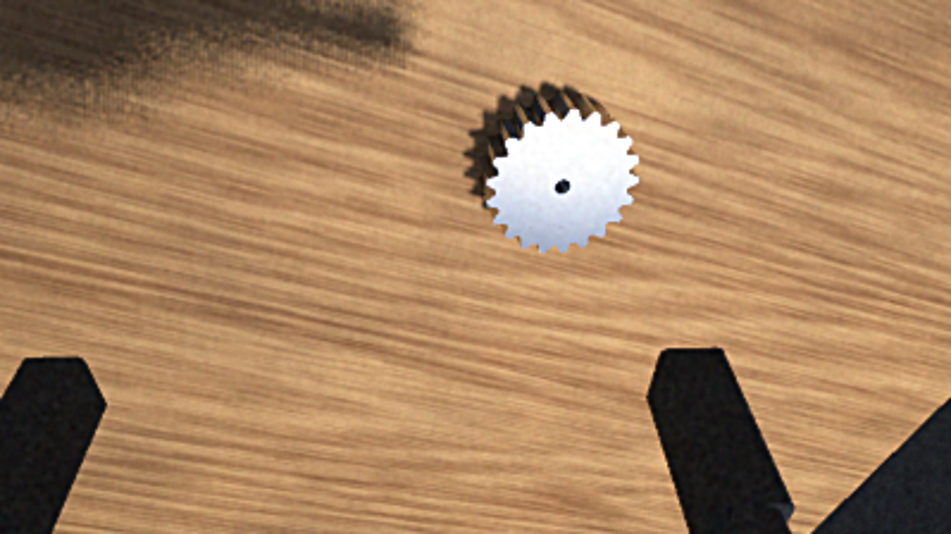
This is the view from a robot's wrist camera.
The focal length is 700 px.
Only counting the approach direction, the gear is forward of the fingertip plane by 11.9 centimeters.
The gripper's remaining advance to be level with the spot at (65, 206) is 12.5 centimeters.
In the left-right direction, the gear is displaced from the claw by 5.3 centimeters right.
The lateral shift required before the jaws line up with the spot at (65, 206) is 11.6 centimeters left.
